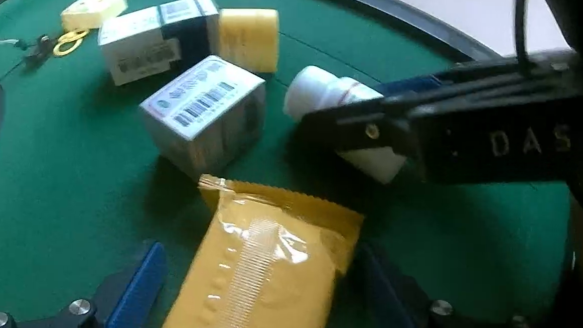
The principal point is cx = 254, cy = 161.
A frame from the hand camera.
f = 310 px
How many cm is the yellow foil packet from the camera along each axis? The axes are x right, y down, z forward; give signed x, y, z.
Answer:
(0.1, 3.4, 9.1)
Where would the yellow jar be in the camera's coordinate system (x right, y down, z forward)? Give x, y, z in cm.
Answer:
(-0.6, -7.3, 16.5)
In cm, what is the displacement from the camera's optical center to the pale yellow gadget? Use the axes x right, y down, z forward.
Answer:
(-15.0, -14.7, 23.1)
